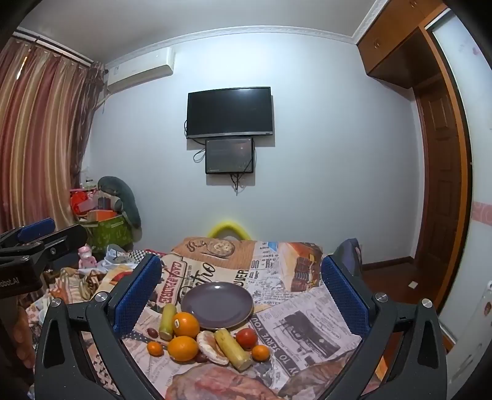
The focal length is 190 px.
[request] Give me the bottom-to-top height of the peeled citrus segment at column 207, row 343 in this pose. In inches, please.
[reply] 1.1
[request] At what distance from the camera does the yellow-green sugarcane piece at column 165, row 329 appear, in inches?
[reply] 13.1
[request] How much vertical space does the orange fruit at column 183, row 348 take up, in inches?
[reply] 1.7
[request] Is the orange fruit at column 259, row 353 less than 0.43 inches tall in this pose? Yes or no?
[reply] no
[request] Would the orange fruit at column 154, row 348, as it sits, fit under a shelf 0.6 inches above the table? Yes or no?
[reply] no
